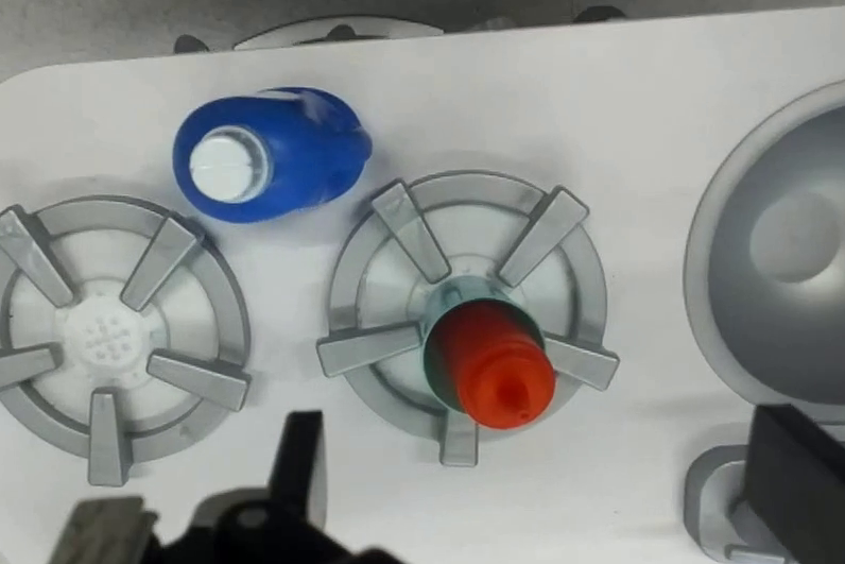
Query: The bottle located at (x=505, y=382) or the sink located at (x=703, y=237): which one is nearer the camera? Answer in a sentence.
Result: Measured from the camera, the closer of the bottle located at (x=505, y=382) and the sink located at (x=703, y=237) is the bottle.
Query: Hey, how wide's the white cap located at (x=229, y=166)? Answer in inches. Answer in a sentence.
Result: To grasp the white cap located at (x=229, y=166), the gripper must open about 1.0 inches.
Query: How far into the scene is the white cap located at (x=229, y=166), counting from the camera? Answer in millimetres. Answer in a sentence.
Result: From the viewpoint of this photo, the white cap located at (x=229, y=166) is 235 millimetres away.
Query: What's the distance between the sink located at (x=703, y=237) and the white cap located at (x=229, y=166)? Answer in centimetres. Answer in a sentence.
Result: The actual distance between the sink located at (x=703, y=237) and the white cap located at (x=229, y=166) is close to 23.4 centimetres.
